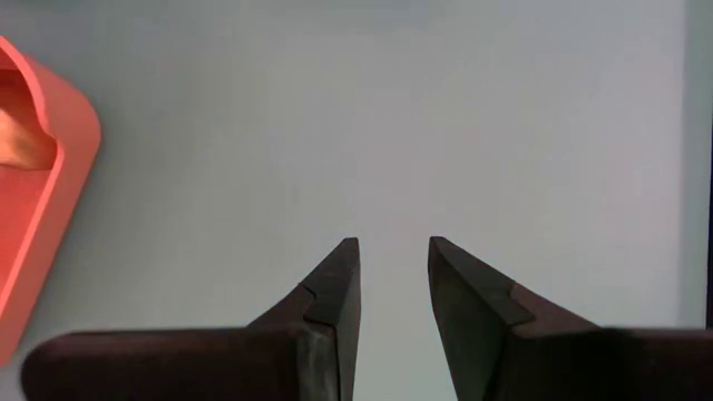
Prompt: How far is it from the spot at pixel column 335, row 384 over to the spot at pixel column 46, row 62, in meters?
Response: Roughly 0.248 meters in a straight line.

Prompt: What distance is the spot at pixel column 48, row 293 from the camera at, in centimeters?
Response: 21.0 centimeters, roughly.

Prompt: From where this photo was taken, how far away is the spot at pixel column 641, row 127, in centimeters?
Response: 28.0 centimeters from the camera.

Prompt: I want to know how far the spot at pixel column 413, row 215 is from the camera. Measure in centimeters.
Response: About 25.0 centimeters.

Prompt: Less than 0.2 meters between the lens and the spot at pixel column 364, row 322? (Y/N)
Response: N

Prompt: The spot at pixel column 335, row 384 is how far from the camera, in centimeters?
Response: Somewhere near 6.4 centimeters.

